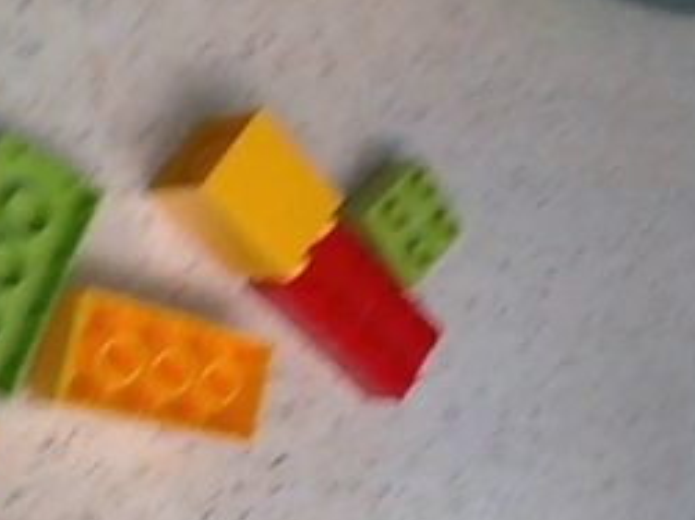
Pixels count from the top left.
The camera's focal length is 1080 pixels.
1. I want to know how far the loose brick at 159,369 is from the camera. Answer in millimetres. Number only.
301
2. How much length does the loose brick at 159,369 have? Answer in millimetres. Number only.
67
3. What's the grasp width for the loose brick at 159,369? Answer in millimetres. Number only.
32
